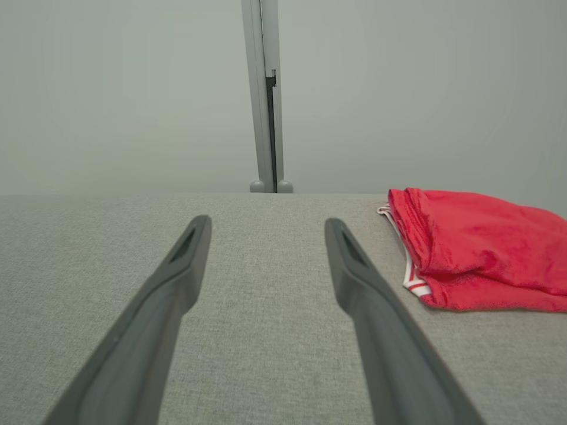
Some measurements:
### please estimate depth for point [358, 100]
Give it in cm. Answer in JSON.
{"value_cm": 60.4}

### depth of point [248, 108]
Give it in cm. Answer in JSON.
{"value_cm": 63.5}

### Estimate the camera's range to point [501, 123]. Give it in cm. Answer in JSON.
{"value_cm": 59.4}

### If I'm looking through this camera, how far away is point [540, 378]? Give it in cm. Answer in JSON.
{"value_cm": 19.6}

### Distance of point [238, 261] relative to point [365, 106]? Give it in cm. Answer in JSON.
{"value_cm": 47.1}

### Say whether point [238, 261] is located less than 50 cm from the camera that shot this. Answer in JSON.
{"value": true}

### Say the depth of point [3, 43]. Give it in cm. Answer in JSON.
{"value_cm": 59.8}

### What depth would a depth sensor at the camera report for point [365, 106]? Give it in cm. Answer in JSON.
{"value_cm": 60.9}

